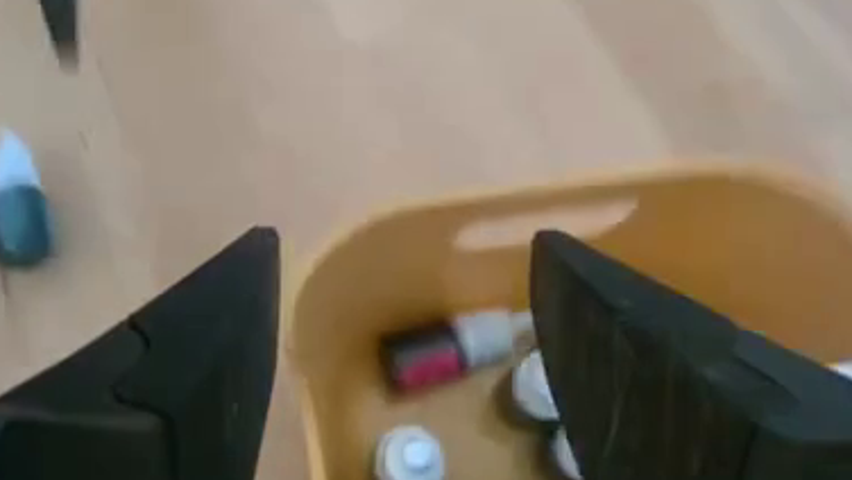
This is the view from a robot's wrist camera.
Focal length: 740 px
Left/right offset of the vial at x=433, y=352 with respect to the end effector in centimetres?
right: 2

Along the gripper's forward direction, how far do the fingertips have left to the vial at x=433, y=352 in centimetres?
9

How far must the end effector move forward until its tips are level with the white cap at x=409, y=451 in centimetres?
5

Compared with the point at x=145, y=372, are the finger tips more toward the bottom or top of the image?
top

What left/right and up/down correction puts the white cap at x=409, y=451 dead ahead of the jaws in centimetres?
right: 1, down: 8

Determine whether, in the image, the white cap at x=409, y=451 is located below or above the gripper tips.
below

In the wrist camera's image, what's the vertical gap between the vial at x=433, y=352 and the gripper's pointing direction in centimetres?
down: 7

